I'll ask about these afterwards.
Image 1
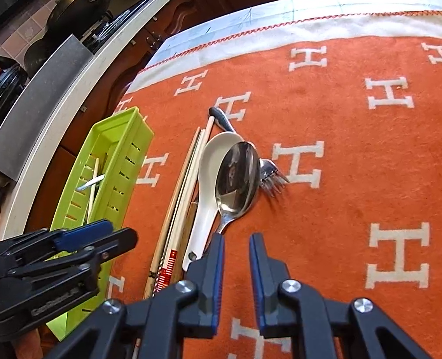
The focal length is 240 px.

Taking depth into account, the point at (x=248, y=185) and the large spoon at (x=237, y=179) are 10 mm apart.
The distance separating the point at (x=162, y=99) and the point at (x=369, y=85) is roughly 290 mm.
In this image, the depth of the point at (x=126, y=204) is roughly 271 mm.
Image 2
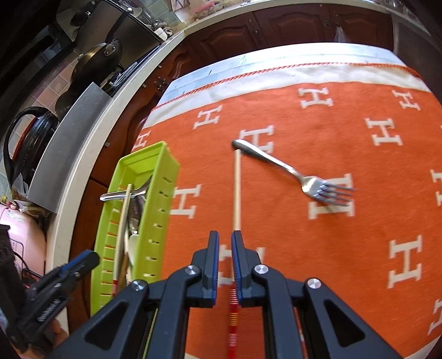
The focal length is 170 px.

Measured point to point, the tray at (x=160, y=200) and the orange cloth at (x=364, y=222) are 226 mm apart.
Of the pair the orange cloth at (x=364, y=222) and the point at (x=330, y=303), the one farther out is the orange cloth at (x=364, y=222).
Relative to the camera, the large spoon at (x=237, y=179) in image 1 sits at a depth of 189 mm.
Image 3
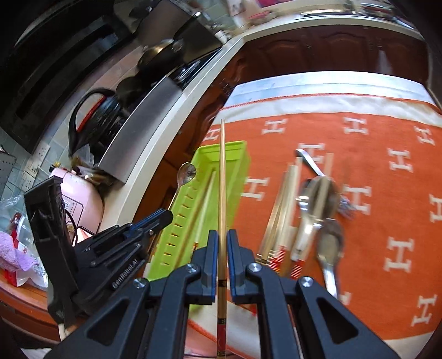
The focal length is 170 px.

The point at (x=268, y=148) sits 315 mm from the camera.
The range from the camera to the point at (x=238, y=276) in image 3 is 75 mm.
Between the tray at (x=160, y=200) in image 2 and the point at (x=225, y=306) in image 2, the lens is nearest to the point at (x=225, y=306) in image 2.
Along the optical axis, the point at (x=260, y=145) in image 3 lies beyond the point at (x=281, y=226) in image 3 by 97 mm.
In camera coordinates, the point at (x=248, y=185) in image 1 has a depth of 187 mm.
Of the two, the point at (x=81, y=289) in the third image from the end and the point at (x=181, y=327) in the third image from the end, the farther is the point at (x=81, y=289) in the third image from the end.
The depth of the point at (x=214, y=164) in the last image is 372 mm.
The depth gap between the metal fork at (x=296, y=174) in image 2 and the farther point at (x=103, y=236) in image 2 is 48 mm.
